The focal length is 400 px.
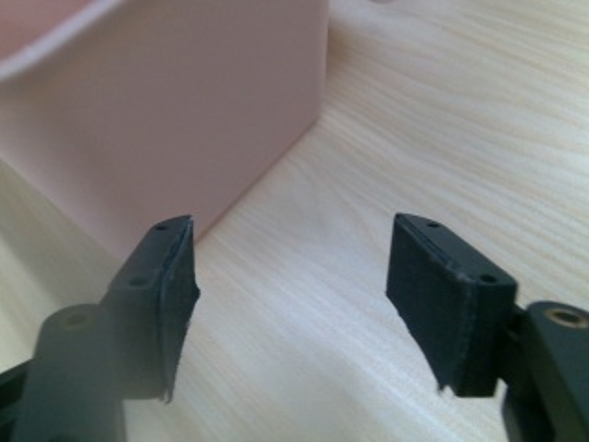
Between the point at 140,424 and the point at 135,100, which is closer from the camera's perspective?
the point at 135,100

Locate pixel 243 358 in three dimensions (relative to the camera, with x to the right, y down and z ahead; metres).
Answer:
(-0.023, 0.061, 0.178)

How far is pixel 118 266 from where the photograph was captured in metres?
0.201

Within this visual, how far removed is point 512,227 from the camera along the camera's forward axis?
0.658ft

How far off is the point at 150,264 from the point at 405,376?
13.3 centimetres

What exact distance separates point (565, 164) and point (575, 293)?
0.228ft

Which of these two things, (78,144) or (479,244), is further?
(479,244)

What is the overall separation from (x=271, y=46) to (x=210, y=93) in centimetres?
3.5

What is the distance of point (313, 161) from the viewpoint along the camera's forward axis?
0.743 ft

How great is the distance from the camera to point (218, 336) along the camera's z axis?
18.3cm

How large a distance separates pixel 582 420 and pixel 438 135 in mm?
196

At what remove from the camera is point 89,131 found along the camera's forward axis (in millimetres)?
120

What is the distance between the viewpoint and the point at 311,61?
0.650 ft

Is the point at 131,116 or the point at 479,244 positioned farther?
the point at 479,244

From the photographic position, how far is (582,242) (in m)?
0.195

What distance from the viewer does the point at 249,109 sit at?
0.585 ft

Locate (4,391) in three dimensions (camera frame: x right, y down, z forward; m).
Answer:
(-0.044, 0.026, 0.057)
